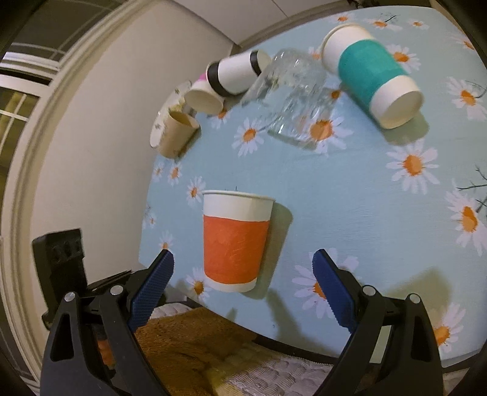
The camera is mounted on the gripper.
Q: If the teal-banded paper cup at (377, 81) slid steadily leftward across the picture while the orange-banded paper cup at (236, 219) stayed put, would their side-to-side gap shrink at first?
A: yes
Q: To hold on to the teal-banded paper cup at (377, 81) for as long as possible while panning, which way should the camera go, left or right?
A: right
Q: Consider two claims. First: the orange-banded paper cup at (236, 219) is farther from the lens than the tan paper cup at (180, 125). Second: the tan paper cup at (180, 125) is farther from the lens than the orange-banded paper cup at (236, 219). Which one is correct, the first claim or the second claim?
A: the second claim
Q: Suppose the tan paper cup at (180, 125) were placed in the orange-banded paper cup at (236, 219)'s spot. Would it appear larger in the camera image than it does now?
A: yes
